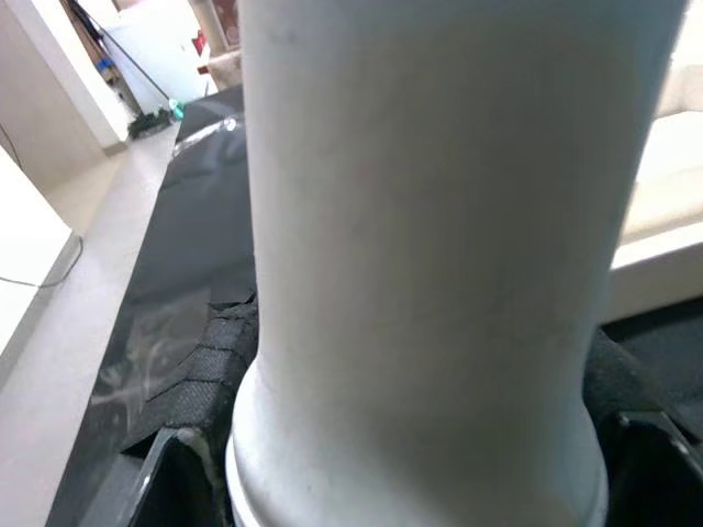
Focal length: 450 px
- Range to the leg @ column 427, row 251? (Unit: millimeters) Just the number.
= 50
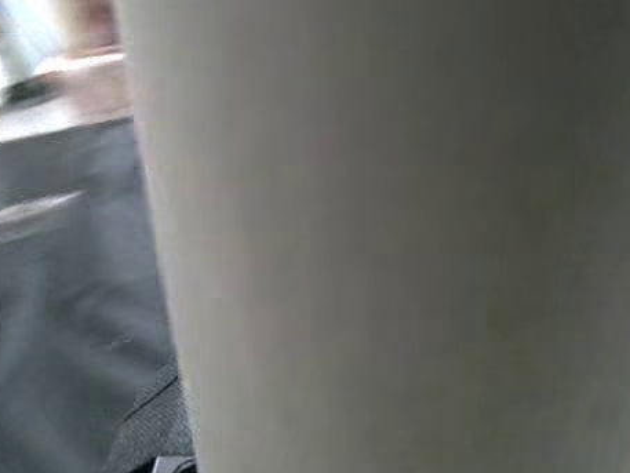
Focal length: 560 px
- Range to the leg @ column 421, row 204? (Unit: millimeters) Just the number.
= 45
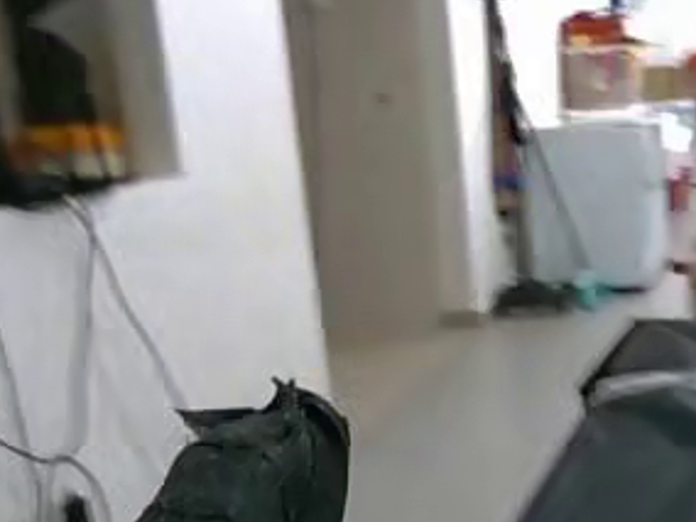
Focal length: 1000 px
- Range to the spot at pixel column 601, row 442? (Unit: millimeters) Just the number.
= 675
